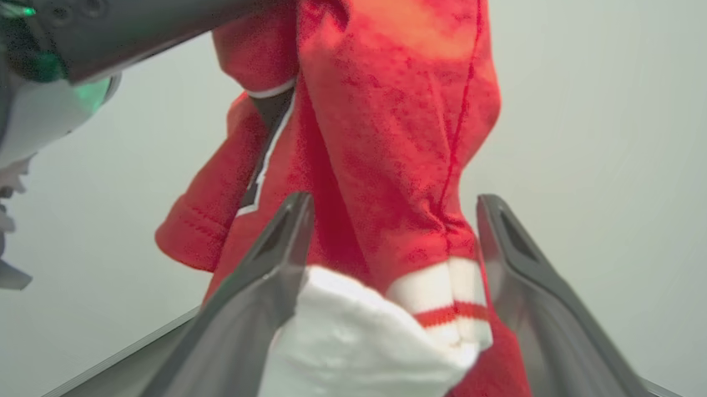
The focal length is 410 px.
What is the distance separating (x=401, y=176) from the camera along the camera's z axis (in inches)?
4.32

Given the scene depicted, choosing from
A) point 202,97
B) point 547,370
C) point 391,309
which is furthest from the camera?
point 202,97

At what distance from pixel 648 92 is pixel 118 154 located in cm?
69.7

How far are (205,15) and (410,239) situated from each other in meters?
0.079

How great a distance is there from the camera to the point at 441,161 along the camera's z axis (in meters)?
0.111

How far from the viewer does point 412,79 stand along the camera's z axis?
10.9 cm

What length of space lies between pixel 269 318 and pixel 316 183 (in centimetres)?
5.9

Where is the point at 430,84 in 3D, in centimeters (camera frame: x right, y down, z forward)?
(2.1, -3.1, 10.9)

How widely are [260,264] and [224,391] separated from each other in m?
0.026

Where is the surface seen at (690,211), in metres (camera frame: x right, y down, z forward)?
(0.445, 0.018, 0.509)

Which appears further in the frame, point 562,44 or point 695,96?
point 562,44

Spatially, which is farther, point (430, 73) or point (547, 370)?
point (430, 73)

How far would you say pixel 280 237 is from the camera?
95 mm

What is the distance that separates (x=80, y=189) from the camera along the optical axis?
53.6 cm

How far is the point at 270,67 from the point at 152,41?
0.039 m

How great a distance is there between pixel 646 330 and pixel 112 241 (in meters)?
0.787

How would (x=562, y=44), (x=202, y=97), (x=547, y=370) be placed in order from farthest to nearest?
(x=202, y=97), (x=562, y=44), (x=547, y=370)

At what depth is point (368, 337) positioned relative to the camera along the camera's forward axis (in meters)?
0.105

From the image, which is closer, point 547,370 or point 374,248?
point 547,370

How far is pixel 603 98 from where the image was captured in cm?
52.8

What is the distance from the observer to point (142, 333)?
2.259 feet

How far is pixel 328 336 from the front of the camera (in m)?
0.105

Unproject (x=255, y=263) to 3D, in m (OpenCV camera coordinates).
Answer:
(-0.020, 0.013, 0.087)
